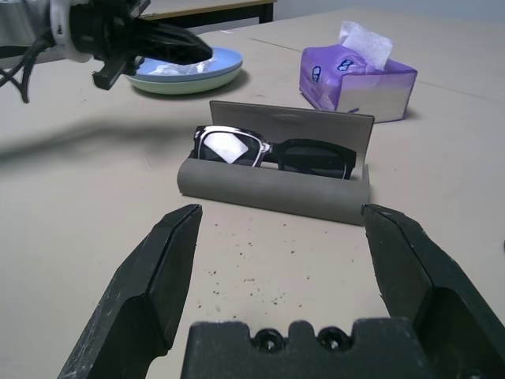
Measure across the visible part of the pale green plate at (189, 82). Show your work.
Real span: about 14.3 cm
Edge pixels: (135, 86), (232, 79)
Span in the image = sqrt((232 - 135)^2 + (86 - 79)^2) = 97 px
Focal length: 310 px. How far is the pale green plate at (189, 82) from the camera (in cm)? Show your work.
Depth = focal length * real span / span in the image = 310 * 14.3 / 97 = 45.7 cm
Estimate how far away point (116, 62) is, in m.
0.272
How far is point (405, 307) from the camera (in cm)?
8.7
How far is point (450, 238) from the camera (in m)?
0.222
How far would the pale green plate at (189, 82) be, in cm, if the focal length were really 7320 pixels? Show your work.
Depth = focal length * real span / span in the image = 7320 * 14.3 / 97 = 1079.1 cm
